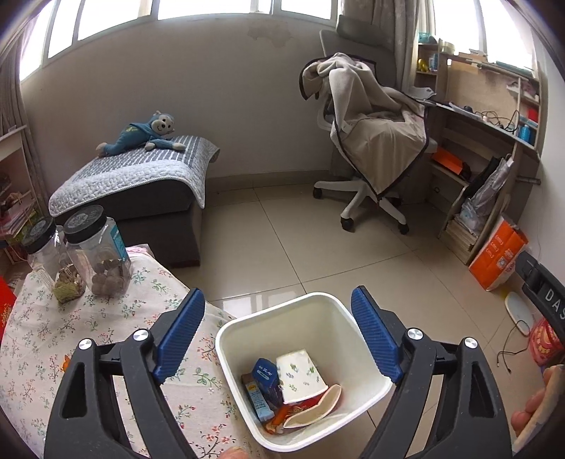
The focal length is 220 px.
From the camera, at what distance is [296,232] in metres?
0.956

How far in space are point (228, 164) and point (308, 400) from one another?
115.1 cm

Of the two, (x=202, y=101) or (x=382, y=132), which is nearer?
(x=382, y=132)

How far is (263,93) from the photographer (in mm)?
977

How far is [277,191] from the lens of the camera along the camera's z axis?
1.255m

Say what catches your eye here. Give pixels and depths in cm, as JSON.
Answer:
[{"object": "worktop", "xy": [106, 335], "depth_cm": 25.5}, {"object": "blue carton", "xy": [267, 379], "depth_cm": 37.1}, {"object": "white spoon", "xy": [317, 406], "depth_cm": 33.0}, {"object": "bin", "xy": [317, 318], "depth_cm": 38.6}, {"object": "floral paper cup", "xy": [300, 374], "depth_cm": 38.2}]

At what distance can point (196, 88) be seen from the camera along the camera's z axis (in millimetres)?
854

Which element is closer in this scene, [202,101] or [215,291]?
[215,291]

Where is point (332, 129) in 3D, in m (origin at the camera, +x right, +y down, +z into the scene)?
(0.194, -0.371, 0.698)

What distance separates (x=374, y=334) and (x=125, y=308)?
0.398m

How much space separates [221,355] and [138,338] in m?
0.243

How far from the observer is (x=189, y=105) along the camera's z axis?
2.942 ft

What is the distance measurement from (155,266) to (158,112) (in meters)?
0.710

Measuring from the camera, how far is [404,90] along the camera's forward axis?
918mm

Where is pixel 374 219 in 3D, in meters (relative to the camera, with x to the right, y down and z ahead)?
(0.507, -0.075, 1.077)

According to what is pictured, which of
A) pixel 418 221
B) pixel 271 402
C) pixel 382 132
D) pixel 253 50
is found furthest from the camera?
pixel 418 221

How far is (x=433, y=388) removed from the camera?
0.397 metres

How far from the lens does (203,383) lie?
23.4 centimetres
